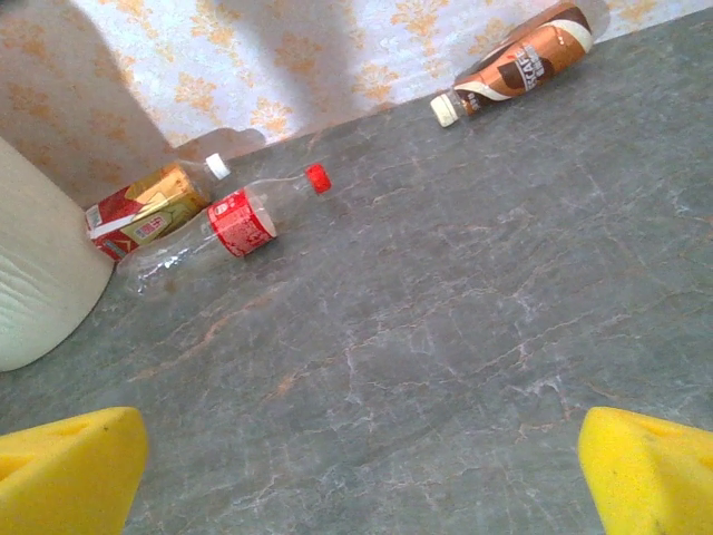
Reading the image from its right edge, does the white cap seen at 441,105 come later than the brown bottle seen at 555,38?
yes
Viewing this image upside down (turned, not mirrored), which side of the white cap seen at 441,105 is the red cap seen at 320,181 on, right or left?
right
Pulling the brown bottle seen at 555,38 toward the side edge of the photo it's closest to: left or right?
right
If paint floods the photo upward from the bottom, does the brown bottle seen at 555,38 stay clear of it longer than the red cap seen at 320,181?
yes
